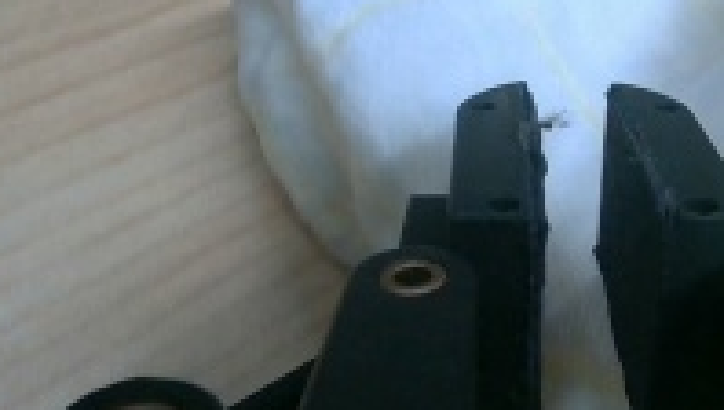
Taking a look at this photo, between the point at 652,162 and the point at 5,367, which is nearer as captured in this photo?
the point at 652,162

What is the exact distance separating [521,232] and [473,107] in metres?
0.023

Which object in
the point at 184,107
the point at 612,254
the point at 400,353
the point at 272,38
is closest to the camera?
the point at 400,353

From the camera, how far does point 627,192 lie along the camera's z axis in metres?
0.084

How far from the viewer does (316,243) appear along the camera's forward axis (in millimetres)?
138

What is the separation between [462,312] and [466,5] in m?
0.061

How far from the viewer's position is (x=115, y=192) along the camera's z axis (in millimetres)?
139

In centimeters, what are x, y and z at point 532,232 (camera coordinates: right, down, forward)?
(1.6, 0.3, 7.5)

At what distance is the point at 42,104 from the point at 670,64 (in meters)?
0.107

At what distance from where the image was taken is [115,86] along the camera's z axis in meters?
0.149

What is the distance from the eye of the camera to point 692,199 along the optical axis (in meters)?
0.073

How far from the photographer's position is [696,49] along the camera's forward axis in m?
0.126

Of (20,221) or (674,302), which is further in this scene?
(20,221)

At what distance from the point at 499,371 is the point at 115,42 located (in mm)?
106

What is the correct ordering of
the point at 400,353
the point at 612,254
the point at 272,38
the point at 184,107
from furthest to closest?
the point at 184,107 > the point at 272,38 > the point at 612,254 > the point at 400,353

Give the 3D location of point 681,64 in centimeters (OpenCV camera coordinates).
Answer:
(5.3, -2.3, 12.4)

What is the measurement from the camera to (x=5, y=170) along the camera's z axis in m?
0.139

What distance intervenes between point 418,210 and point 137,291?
6.3cm

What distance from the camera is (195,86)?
151 mm

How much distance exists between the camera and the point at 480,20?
0.373ft

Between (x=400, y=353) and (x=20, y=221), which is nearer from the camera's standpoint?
(x=400, y=353)

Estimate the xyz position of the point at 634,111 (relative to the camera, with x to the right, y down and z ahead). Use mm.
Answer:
(32, -11, 89)
